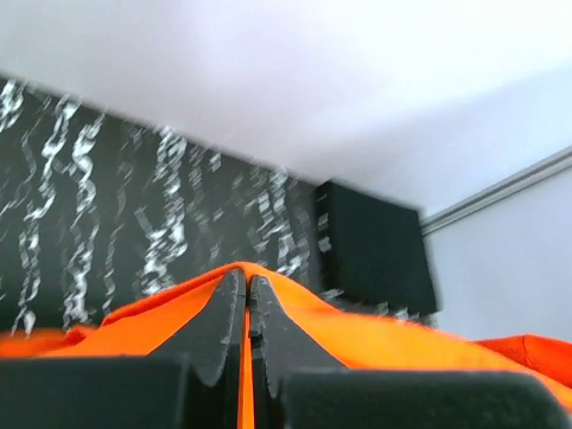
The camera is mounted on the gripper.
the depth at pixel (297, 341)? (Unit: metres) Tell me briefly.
Somewhere near 0.091 m.
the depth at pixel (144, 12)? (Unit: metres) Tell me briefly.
Somewhere near 0.550 m.
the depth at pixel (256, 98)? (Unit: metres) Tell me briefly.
Somewhere near 0.701 m.
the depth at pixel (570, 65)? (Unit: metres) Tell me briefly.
Somewhere near 0.688 m.
